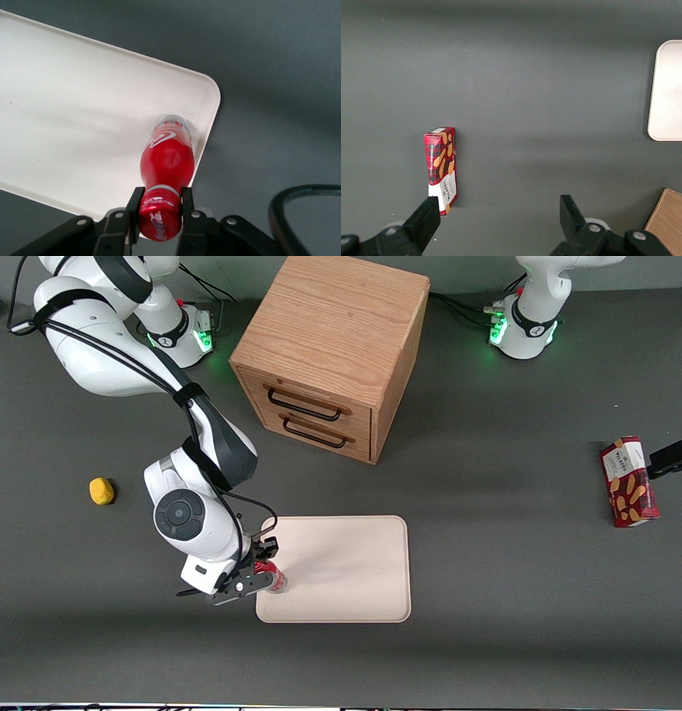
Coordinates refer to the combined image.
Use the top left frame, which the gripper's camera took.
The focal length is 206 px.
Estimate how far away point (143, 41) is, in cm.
30.5
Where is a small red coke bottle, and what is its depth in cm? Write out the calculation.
Pixel: (166, 160)
Endpoints: (141, 177), (190, 178)
Size in pixels = √((190 - 141)² + (178 - 177)²) = 49 px
Physical size ≈ 4.3 cm
Depth = focal length × physical size / size in pixels = 206 × 4.3 / 49 = 18.1 cm
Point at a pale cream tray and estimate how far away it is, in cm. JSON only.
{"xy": [80, 106], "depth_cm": 31.6}
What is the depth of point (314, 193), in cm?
31.8
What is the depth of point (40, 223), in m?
0.336
